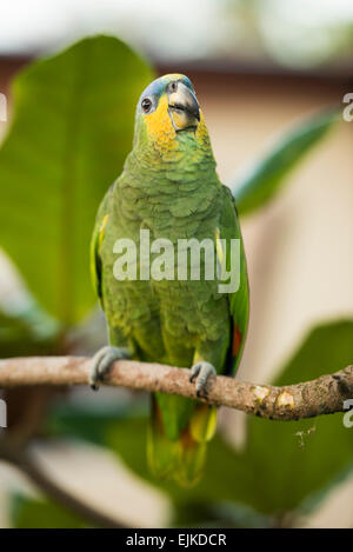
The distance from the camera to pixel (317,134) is 65.9 centimetres.
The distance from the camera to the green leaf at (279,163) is 66.2 centimetres.
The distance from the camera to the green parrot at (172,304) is 63.2 centimetres.
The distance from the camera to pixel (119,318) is 65.2 centimetres.
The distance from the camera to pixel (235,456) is 73.3 centimetres.
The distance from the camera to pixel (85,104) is 66.4 centimetres.
